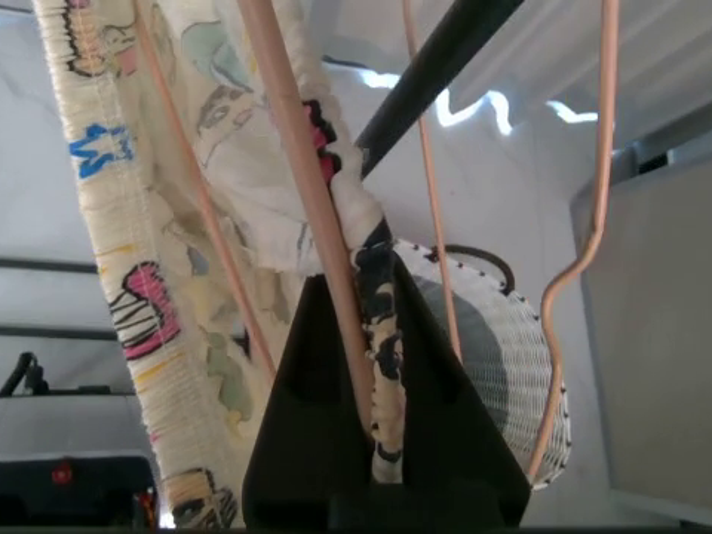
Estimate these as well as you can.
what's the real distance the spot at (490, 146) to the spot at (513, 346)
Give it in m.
Roughly 0.70 m
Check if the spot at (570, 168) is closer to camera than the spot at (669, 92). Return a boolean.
False
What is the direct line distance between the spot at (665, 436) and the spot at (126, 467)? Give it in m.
Roughly 1.17 m
